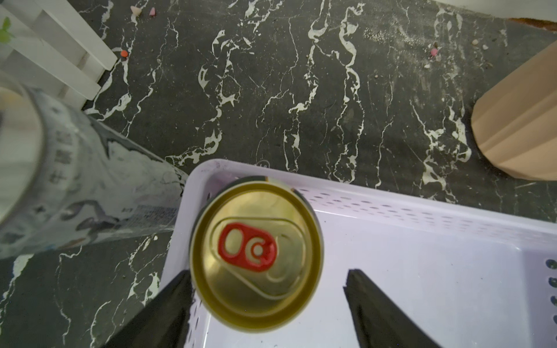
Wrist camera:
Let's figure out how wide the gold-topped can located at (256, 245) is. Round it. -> I'd say 6 centimetres.
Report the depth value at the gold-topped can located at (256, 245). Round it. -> 8 centimetres or so.
